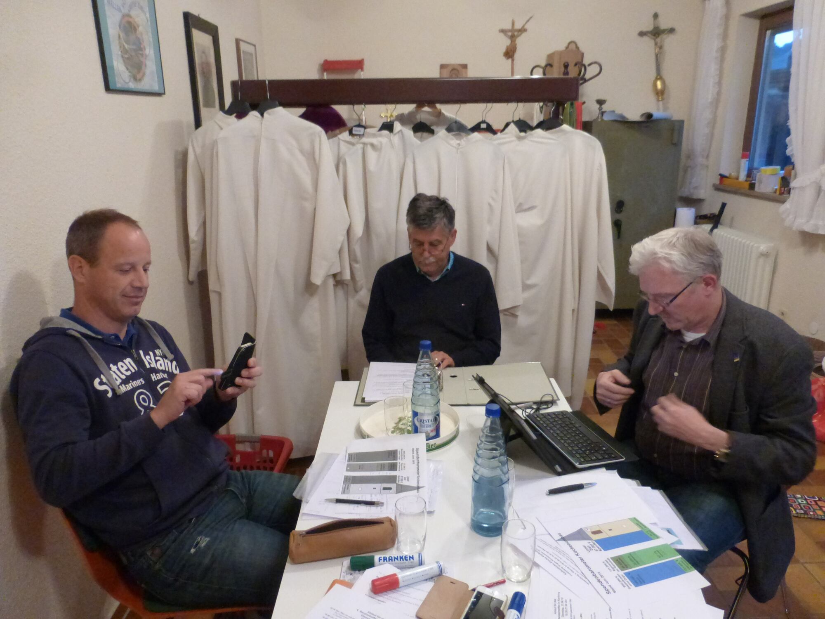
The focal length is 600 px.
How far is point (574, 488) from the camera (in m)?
1.415
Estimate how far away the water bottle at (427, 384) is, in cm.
163.4
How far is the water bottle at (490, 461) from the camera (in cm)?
127.3
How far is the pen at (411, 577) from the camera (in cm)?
115.0
